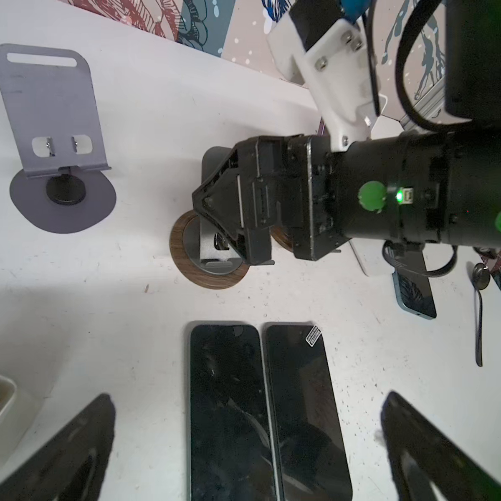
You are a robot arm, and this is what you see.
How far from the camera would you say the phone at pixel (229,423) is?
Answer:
23.7 cm
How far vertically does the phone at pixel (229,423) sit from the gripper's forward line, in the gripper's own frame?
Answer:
down: 14.5 cm
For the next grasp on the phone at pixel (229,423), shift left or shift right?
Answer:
left
